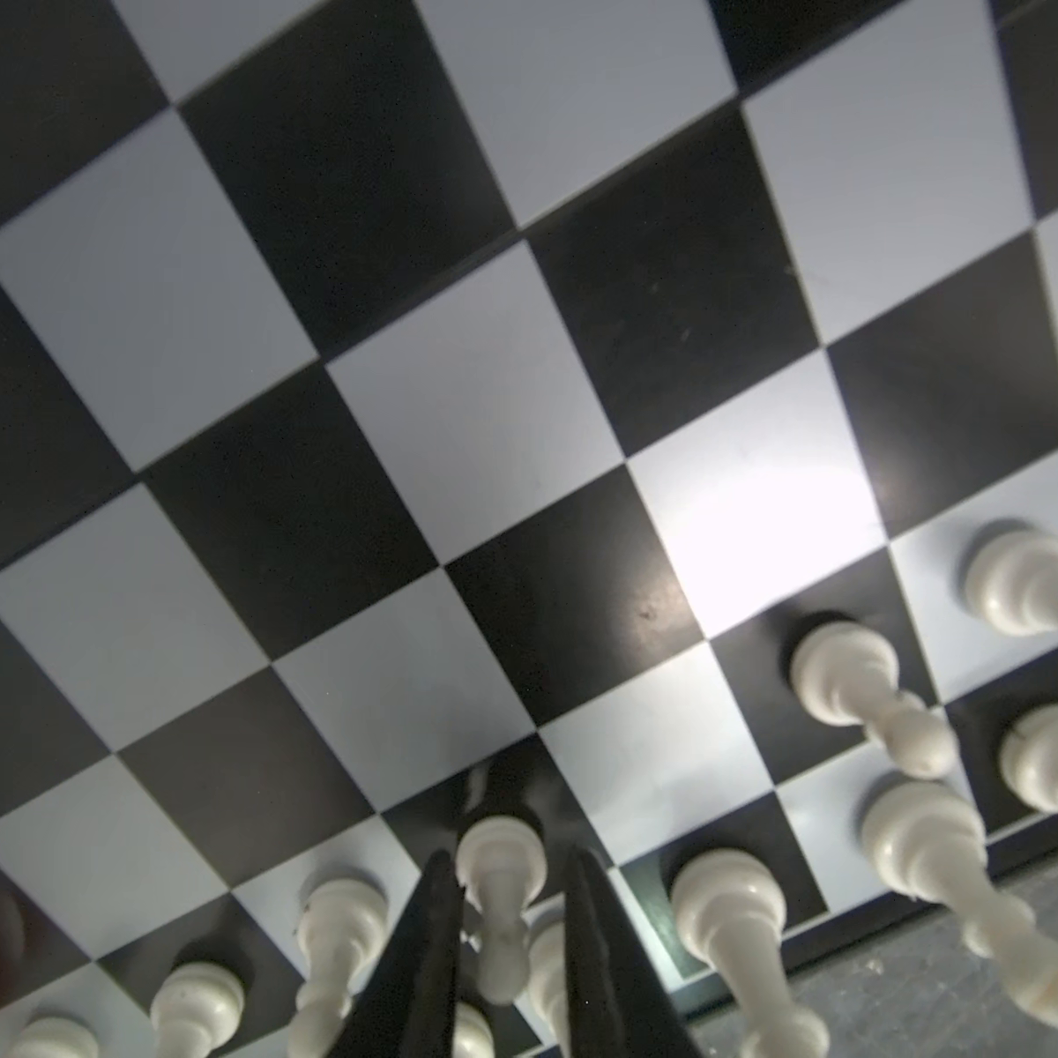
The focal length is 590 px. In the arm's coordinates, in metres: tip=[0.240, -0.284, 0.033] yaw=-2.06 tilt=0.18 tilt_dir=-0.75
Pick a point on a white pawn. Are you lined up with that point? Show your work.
White pawn: at (500, 852)
Going straight down, the gripper lands at: (510, 882)
Offset right in the picture ≈ -0.002 m
Offset up in the picture ≈ 0.000 m
Picture right, in the arm's axes = (cos(yaw), sin(yaw)) = (cos(-2.06), sin(-2.06)) = (-0.470, -0.883)
Picture up, in the arm's axes = (-sin(yaw), cos(yaw)) = (0.883, -0.470)
Move = offset right · picture right + offset up · picture up = -0.002 · (-0.470, -0.883) + 0.000 · (0.883, -0.470) = (0.001, 0.002) m
Goal = tip + move = (0.240, -0.284) + (0.001, 0.002) = (0.241, -0.282) m
Distance to move = √(0.001² + 0.002²) = 0.002 m
Lined up (within 0.02 m)? 0.002 < 0.02, so yes
